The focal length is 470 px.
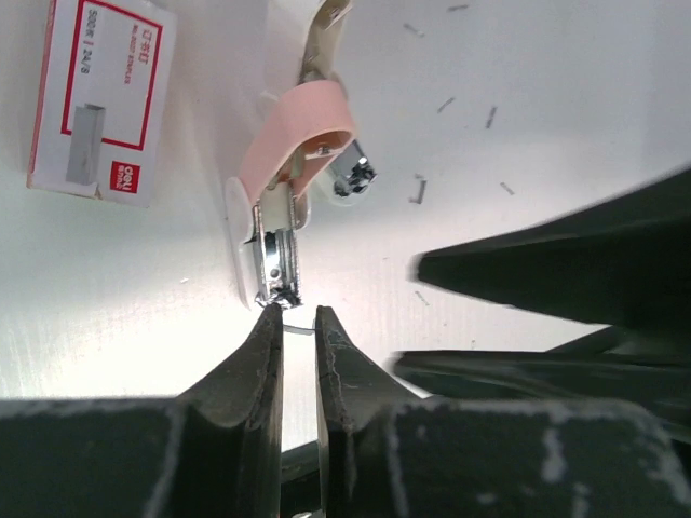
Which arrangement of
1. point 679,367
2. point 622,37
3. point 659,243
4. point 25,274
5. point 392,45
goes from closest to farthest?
point 679,367, point 659,243, point 25,274, point 392,45, point 622,37

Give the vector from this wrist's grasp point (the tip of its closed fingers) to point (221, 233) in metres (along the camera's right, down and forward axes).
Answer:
(-0.038, -0.029, 0.044)

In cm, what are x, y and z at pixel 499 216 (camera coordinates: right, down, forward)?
(8.9, -2.5, 28.0)

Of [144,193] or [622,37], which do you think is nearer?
[144,193]

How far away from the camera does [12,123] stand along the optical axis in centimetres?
14.6

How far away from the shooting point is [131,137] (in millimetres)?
154

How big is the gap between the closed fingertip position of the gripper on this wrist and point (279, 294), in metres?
0.052

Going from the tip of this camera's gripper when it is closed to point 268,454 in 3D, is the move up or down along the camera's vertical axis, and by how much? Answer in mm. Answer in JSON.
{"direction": "down", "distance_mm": 17}

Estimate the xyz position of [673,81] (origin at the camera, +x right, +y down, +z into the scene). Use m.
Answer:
(0.231, -0.126, 0.348)

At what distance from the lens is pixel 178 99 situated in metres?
0.173

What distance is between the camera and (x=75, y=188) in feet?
0.474

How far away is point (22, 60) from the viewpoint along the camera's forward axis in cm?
14.4

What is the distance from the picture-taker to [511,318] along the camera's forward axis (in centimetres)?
30.6

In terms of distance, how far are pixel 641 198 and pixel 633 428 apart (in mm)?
120

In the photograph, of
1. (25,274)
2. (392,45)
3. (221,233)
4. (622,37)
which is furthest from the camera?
(622,37)

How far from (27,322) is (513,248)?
0.169 metres

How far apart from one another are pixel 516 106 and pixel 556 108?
1.39 inches

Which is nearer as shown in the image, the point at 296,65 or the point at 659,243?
the point at 659,243

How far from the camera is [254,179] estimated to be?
0.152 m

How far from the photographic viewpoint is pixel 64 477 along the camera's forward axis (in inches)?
1.16

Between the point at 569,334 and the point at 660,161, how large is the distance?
14.5 cm

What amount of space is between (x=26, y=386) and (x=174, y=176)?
0.097 metres

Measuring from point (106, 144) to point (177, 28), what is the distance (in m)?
0.054

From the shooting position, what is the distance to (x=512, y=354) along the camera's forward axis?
132 millimetres

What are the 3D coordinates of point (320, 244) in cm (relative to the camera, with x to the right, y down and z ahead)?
(-1.2, -0.7, 21.9)

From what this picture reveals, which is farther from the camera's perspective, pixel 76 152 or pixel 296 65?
pixel 296 65

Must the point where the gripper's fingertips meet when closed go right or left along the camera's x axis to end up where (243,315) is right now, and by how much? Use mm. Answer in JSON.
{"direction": "left", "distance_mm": 31}
